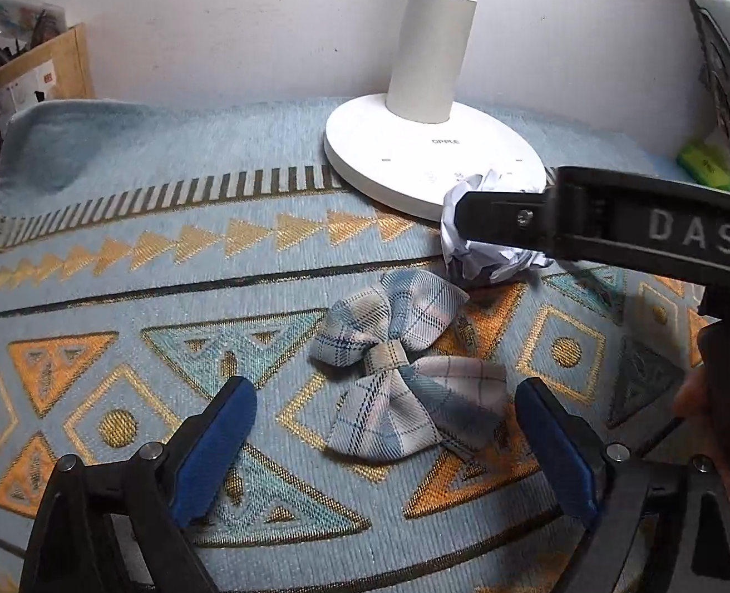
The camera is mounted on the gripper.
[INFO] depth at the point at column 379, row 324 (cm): 12.4
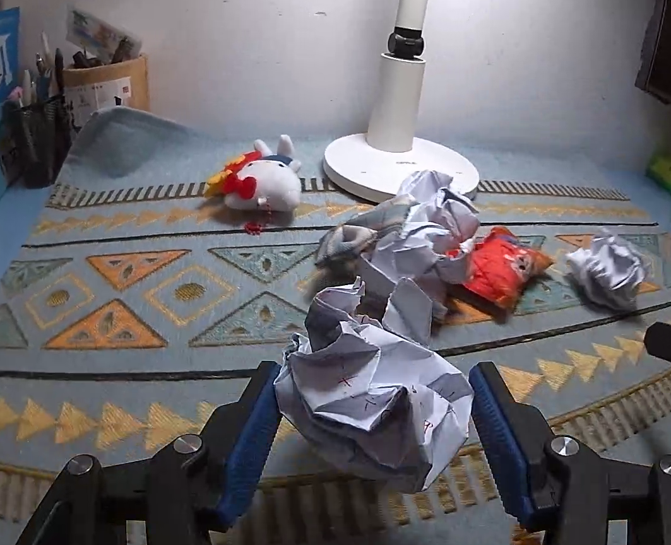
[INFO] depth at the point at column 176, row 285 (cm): 23.7
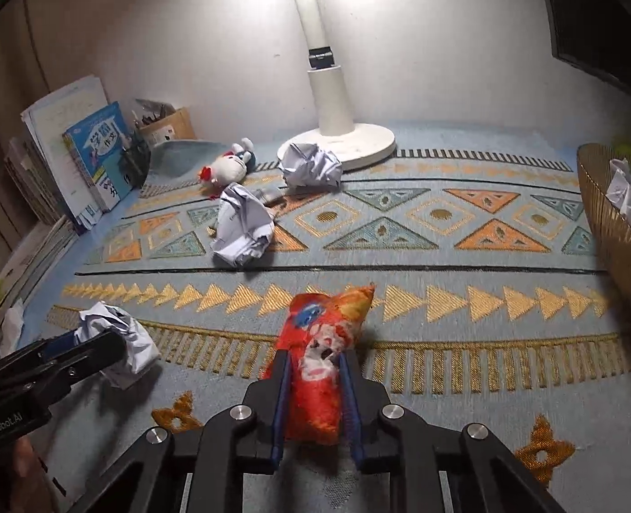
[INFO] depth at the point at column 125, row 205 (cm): 45.5
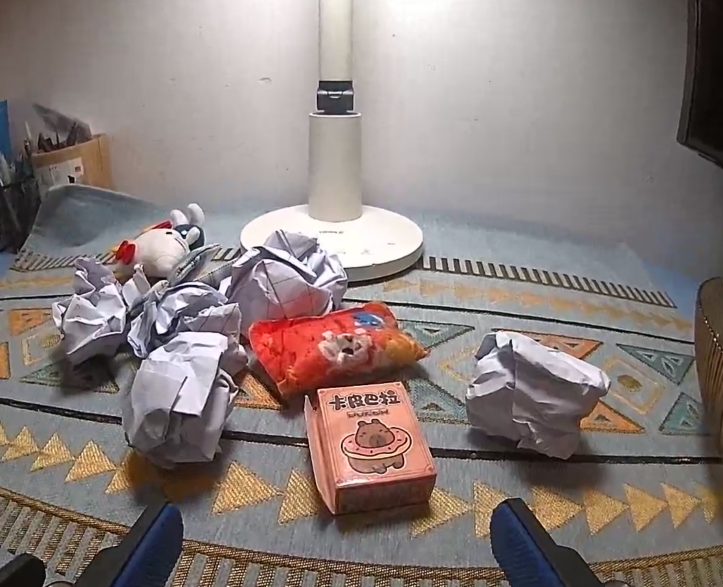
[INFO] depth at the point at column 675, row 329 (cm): 30.0
